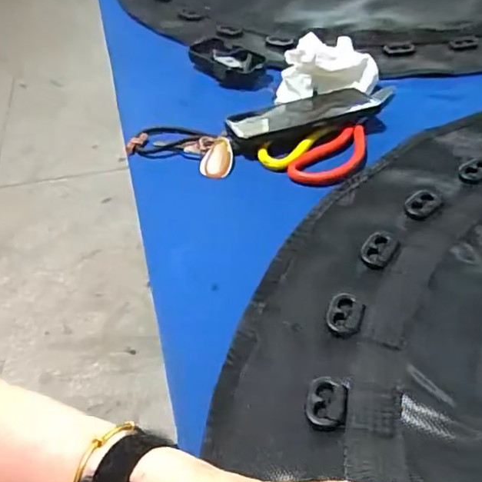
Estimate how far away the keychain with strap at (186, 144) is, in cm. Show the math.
Opposite edges: (127, 142), (234, 164)
Actual size ≈ 11.9 cm
Size in the image = √((234 - 127)² + (164 - 142)²) = 109 px
Focal length ≈ 540 px
Depth = focal length × actual size / size in the image = 540 × 11.9 / 109 = 59.0 cm
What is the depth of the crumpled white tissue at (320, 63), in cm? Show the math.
Opposite edges: (275, 91), (378, 80)
Actual size ≈ 12.4 cm
Size in the image = √((378 - 275)² + (91 - 80)²) = 104 px
Depth = focal length × actual size / size in the image = 540 × 12.4 / 104 = 64.4 cm
